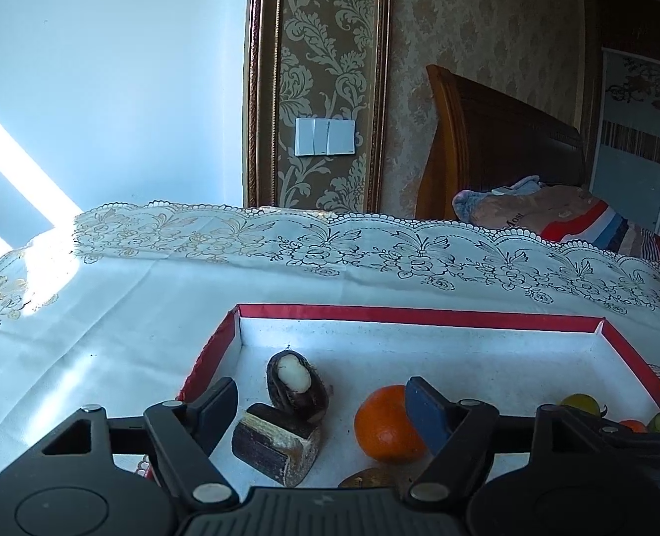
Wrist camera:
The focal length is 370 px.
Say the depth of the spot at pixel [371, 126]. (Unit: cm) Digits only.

95.0

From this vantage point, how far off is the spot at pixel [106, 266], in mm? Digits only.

371

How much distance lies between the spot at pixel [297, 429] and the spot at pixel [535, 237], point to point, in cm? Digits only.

51.8

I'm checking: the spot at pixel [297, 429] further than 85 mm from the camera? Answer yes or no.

yes

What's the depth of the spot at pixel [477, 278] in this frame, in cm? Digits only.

40.5

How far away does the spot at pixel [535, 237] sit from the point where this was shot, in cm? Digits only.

52.6

